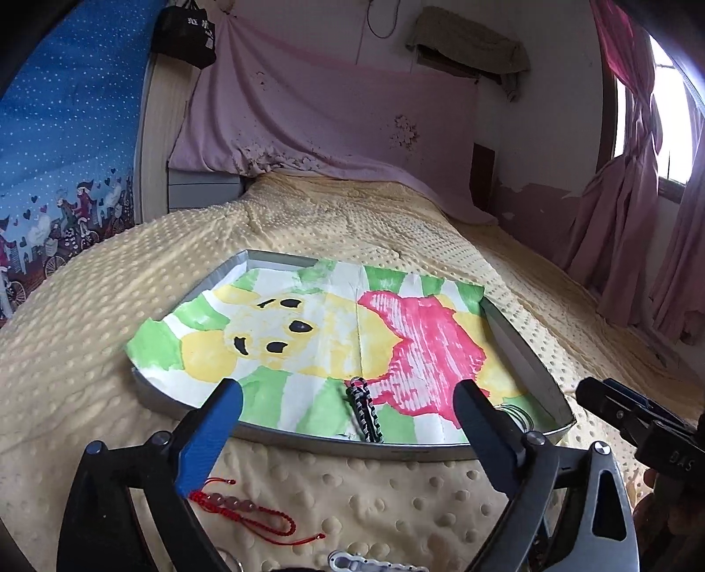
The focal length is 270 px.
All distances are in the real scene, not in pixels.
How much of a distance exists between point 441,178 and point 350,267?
4.685ft

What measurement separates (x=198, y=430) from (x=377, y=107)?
171.6 centimetres

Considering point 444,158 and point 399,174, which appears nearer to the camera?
point 399,174

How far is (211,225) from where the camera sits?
1.459 feet

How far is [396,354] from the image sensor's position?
25.9 cm

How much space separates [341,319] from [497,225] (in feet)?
4.545

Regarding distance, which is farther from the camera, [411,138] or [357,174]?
[411,138]

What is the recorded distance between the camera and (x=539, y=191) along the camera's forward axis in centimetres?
108.7

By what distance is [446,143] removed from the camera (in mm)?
1367

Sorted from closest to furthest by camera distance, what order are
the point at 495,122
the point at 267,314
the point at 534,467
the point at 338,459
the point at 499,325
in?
the point at 534,467 → the point at 338,459 → the point at 267,314 → the point at 499,325 → the point at 495,122

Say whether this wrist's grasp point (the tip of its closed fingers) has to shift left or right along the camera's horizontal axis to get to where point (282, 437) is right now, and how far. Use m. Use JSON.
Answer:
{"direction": "left", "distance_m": 0.035}

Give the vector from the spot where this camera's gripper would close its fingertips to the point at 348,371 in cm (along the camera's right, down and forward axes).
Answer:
(0.0, 1.9, 9.3)

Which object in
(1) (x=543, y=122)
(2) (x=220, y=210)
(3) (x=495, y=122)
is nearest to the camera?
(2) (x=220, y=210)

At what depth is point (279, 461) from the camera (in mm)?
138

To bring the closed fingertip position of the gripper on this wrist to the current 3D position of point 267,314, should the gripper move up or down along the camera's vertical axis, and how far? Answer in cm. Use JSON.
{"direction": "up", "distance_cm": 2.7}

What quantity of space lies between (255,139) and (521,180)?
1.490 metres

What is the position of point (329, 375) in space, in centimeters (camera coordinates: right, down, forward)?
(-1.5, 5.5, 21.2)

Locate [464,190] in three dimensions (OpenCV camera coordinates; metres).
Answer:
(0.724, -0.728, 1.469)

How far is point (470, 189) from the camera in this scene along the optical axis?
149.5 cm

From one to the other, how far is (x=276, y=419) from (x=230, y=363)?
0.066 meters

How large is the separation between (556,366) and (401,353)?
0.234 meters

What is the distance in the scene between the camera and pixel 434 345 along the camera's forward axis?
286 mm

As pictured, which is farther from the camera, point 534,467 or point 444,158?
point 444,158

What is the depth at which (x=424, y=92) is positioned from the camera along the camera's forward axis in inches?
48.51

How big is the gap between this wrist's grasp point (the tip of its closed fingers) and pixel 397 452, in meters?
0.059

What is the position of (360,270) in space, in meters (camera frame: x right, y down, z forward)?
(0.016, -0.047, 0.349)

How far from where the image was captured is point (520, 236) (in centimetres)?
128.0
